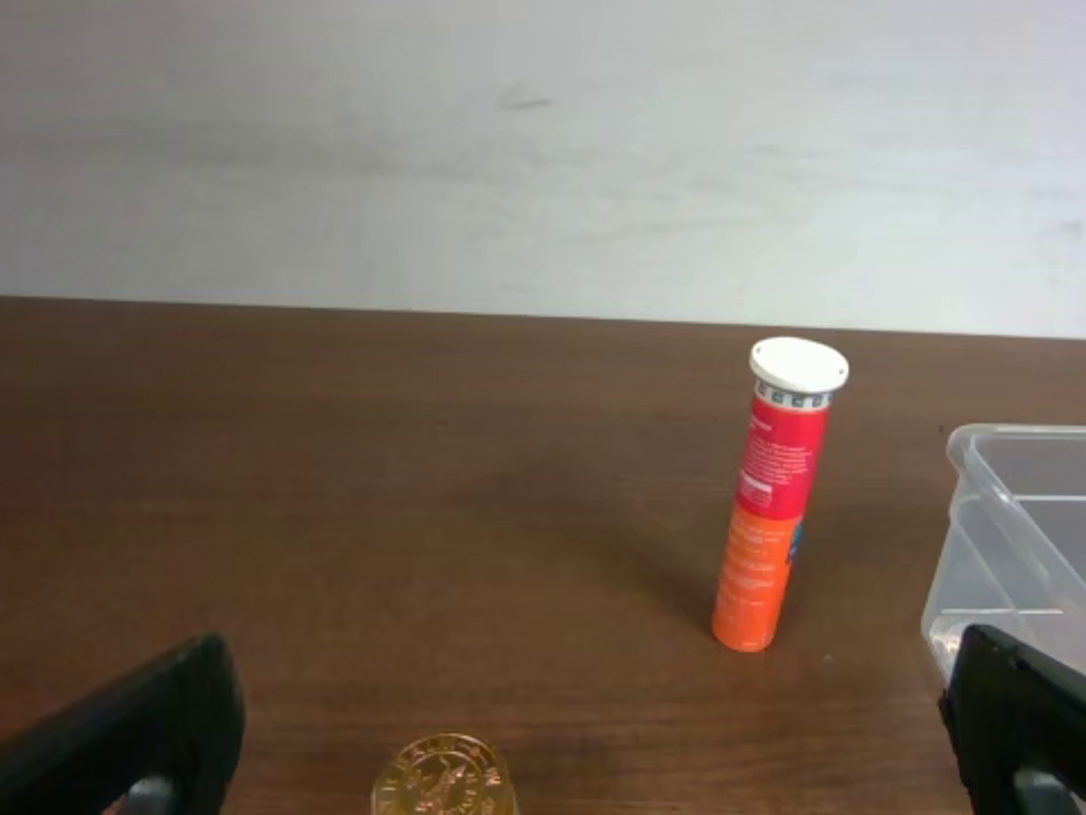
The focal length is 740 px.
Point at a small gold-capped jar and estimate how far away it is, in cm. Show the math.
Location: (446, 777)
Edge pixels: (381, 774), (507, 774)
Size in pixels = 507 - 381 = 126 px
Real size ≈ 4.5 cm
Depth = focal length × real size / size in pixels = 740 × 4.5 / 126 = 26.4 cm
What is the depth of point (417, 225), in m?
0.589
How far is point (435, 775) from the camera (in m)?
0.259
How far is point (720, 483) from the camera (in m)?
0.429
